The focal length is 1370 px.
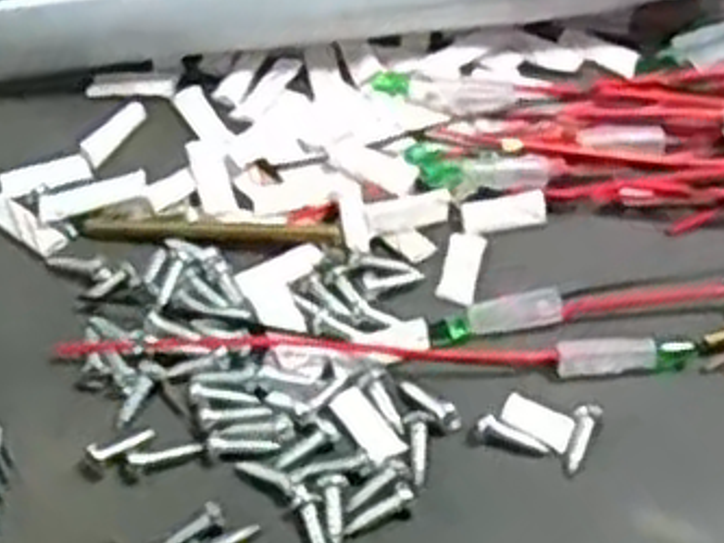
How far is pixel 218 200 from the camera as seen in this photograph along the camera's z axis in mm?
296

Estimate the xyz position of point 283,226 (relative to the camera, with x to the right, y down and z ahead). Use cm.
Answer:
(-1.7, -0.9, 29.0)

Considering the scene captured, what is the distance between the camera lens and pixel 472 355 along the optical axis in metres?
0.270

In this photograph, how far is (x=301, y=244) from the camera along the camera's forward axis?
288 mm

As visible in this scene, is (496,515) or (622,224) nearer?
(496,515)

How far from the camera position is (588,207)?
29.5 centimetres

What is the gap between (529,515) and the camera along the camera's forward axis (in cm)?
25.0

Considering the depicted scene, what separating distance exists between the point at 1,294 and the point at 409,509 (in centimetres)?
10.0

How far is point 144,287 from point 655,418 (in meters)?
0.106

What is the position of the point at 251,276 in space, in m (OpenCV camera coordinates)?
(-0.023, 0.001, 0.283)

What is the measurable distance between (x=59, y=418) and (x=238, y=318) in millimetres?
40

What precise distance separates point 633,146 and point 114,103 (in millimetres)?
118

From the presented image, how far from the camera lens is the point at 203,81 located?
1.064 ft

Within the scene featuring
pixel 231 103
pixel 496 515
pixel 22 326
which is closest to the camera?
pixel 496 515

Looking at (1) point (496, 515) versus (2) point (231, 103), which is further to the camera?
(2) point (231, 103)

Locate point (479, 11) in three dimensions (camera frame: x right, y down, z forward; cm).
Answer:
(2.7, -6.0, 32.0)

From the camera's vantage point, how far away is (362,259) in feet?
0.930

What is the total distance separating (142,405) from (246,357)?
0.022m

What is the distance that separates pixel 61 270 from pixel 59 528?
60 millimetres

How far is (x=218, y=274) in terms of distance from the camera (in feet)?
0.931

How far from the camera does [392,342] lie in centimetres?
27.2

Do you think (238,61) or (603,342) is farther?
(238,61)

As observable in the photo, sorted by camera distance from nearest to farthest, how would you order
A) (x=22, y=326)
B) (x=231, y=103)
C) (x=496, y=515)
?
(x=496, y=515)
(x=22, y=326)
(x=231, y=103)
